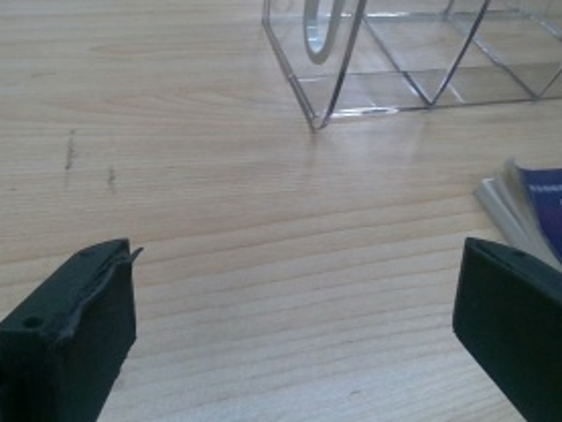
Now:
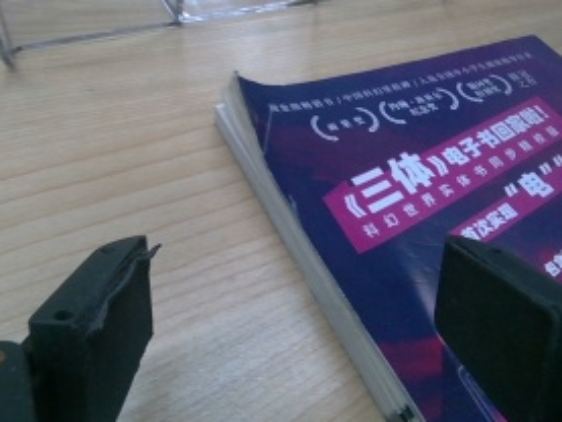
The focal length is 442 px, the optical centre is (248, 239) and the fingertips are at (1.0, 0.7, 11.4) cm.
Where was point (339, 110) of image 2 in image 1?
out of view
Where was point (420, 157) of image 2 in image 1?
out of view
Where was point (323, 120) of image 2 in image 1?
out of view
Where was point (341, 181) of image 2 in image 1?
out of view
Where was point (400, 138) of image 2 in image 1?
out of view
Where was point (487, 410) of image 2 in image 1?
out of view
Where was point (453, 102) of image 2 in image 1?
out of view
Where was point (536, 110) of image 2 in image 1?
out of view
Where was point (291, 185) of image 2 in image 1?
[560, 250]
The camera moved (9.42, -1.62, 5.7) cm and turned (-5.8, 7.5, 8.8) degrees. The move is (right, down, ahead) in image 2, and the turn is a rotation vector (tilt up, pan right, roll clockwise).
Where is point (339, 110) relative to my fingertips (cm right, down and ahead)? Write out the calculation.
In image 1: out of view, so can't triangulate
Depth ~ 17.9 cm
Right of the camera = (x - centre x) * depth / focal length = (339 - 248) * 17.9 / 442 = 3.7 cm
Down from the camera = (y - centre y) * depth / focal length = (110 - 239) * 17.9 / 442 = -5.2 cm
Offset = (right, down, depth) - fingertips = (3.7, -5.2, 17.9) - (1.0, 0.7, 11.4) = (2.7, -5.9, 6.5) cm
Would closing now pinch that exact spot? no
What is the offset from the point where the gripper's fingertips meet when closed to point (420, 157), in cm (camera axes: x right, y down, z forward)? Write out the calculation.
In image 1: out of view, so can't triangulate
Depth ~ 17.0 cm
Right of the camera = (x - centre x) * depth / focal length = (420 - 248) * 17.0 / 442 = 6.6 cm
Down from the camera = (y - centre y) * depth / focal length = (157 - 239) * 17.0 / 442 = -3.2 cm
Offset = (right, down, depth) - fingertips = (6.6, -3.2, 17.0) - (1.0, 0.7, 11.4) = (5.6, -3.9, 5.6) cm
Would closing now pinch that exact spot? no
